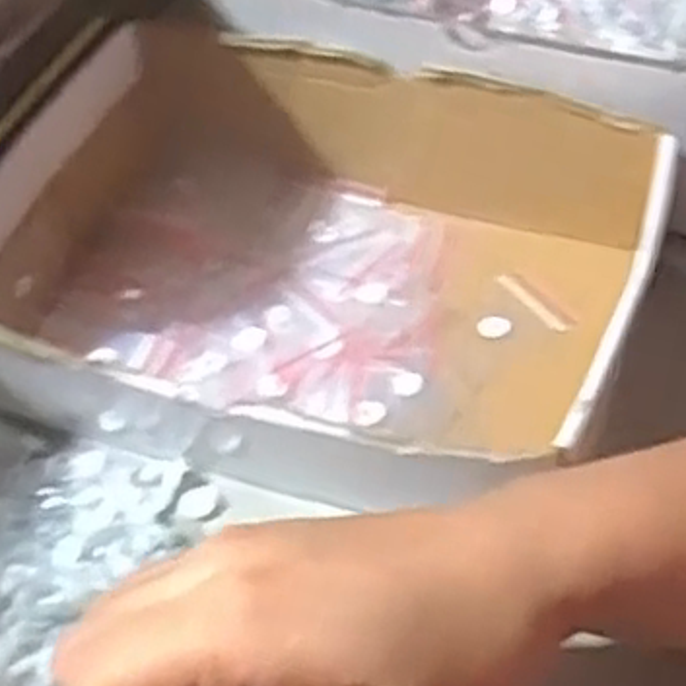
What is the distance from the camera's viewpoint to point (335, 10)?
19.39 inches

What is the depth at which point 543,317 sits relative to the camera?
49.0cm

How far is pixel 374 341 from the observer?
48.5 cm

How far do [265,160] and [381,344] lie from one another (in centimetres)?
10.6

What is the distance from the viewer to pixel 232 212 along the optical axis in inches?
20.89

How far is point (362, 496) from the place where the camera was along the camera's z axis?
452mm

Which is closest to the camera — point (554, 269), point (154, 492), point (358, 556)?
point (358, 556)

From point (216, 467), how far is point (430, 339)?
3.80 inches

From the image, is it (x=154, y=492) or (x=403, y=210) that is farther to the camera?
(x=403, y=210)

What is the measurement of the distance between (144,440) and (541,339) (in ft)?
0.515

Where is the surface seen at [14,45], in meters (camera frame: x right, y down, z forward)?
(-0.123, -0.113, 0.485)

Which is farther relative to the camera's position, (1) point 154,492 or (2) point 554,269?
(2) point 554,269

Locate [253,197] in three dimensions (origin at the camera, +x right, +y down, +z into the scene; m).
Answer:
(-0.037, -0.062, 0.532)

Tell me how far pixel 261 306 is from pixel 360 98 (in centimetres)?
9.7

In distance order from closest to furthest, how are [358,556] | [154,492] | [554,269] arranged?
[358,556]
[154,492]
[554,269]

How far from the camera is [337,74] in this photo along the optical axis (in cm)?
51.0

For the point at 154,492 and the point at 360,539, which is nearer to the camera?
the point at 360,539

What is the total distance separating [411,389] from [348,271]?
65 millimetres

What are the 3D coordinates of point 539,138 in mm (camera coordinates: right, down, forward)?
(79, -82, 489)

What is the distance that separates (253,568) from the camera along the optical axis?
0.291 metres

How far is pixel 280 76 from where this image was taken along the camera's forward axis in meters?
0.520

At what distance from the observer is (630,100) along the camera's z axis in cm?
45.7

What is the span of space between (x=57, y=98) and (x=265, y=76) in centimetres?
8.4
